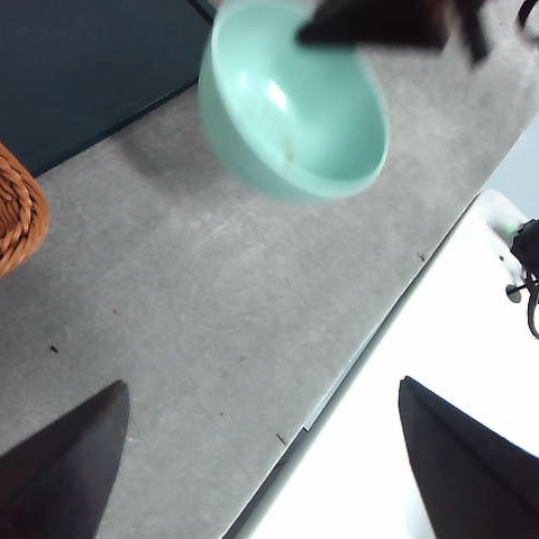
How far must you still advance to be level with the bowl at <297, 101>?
Counting only the direction the gripper points, the bowl at <297, 101> is ahead of the jaw tips by 292 mm.

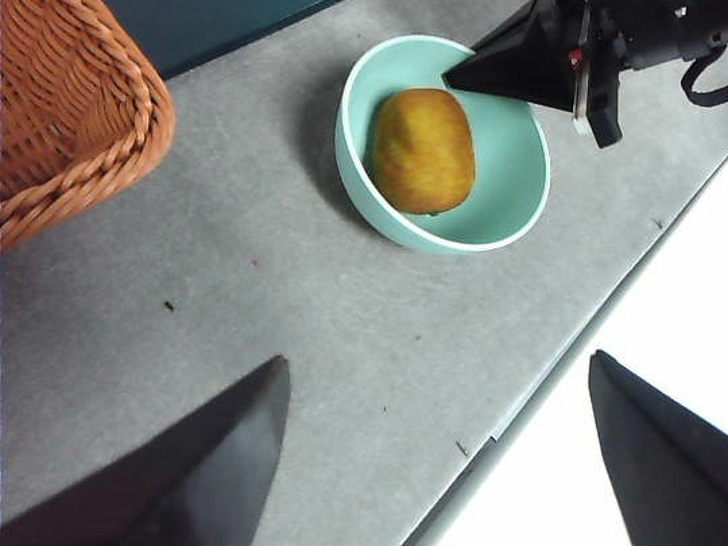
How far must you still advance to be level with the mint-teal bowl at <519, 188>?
Counting only the direction the gripper points, the mint-teal bowl at <519, 188> is ahead of the jaw tips by 215 mm.

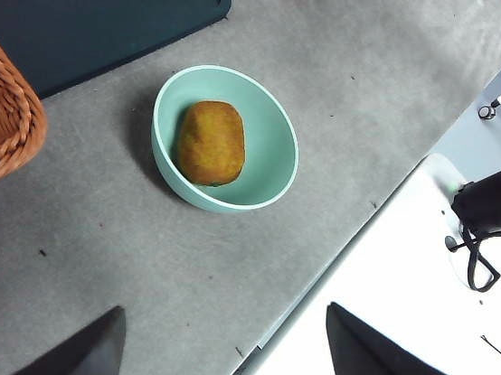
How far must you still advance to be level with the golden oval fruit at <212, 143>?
Counting only the direction the gripper points, the golden oval fruit at <212, 143> is ahead of the jaw tips by 208 mm.

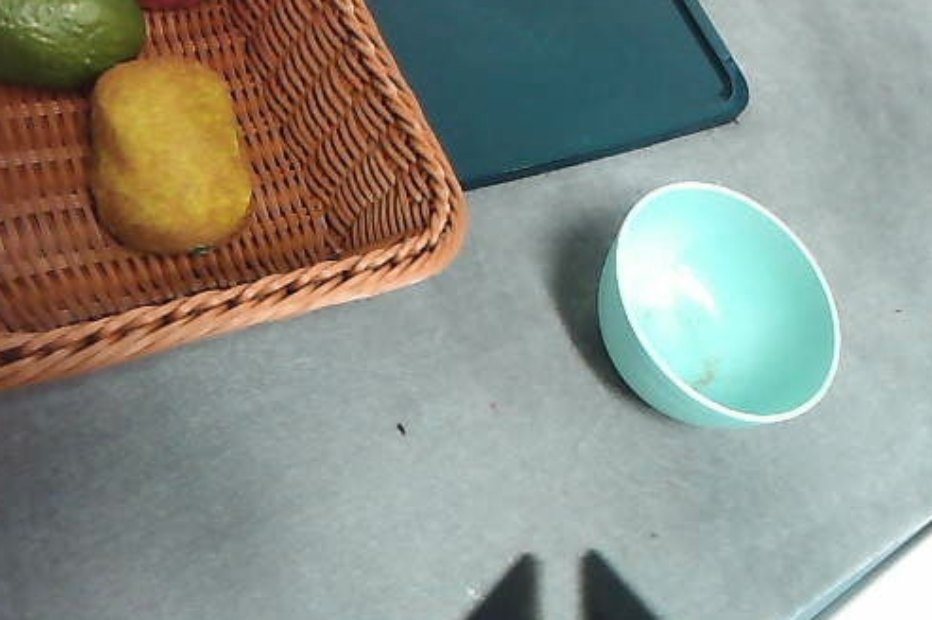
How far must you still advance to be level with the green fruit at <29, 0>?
Counting only the direction the gripper points, the green fruit at <29, 0> is ahead of the jaw tips by 213 mm.

